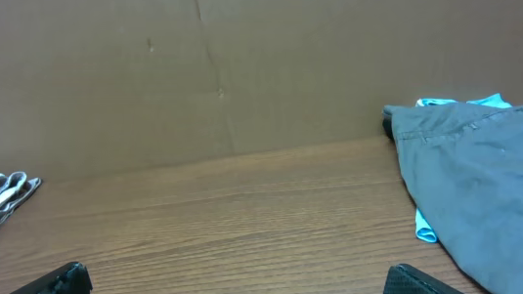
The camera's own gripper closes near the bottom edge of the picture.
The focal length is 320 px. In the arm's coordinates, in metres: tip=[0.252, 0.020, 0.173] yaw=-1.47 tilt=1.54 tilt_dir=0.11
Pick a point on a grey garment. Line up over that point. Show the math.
Grey garment: pixel (475, 149)
Going straight down, the gripper lands: below the picture
Error right in the picture: about 0.277 m
Error up in the picture: about 0.298 m
Picture right, in the arm's axes = (cos(yaw), sin(yaw)) = (cos(-1.47), sin(-1.47)) = (0.101, -0.995)
Picture up, in the arm's axes = (-sin(yaw), cos(yaw)) = (0.995, 0.101)
Move = error right * picture right + error up * picture up = 0.277 * (0.101, -0.995) + 0.298 * (0.995, 0.101) = (0.324, -0.246) m
Goal = tip + move = (0.252, 0.020) + (0.324, -0.246) = (0.576, -0.226) m
Distance to move = sqrt(0.324^2 + (-0.246)^2) = 0.407 m
Already lined up (within 0.02 m)? 0.407 >= 0.02, so no
